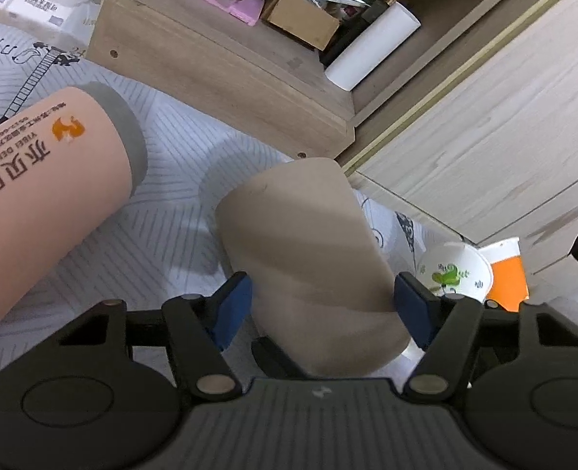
(1) Which is closer to where the photo was taken from, point (482,275) or point (368,204)?
Solution: Point (482,275).
(2) Which is closer to where the photo was taken from, point (273,418) or point (315,219)?
Solution: Point (273,418).
(3) Which is closer to where the photo was taken from, point (164,138) or point (296,361)?
Solution: Point (296,361).
(4) Is point (135,12) at less than 30cm from the camera? (yes/no)
Solution: No.
(5) Now find how far point (296,361) is from point (135,12). (in cm)
Solution: 49.0cm.
(6) what's the real distance point (368,204) to point (273,418)
(in cm)
Solution: 28.5cm.
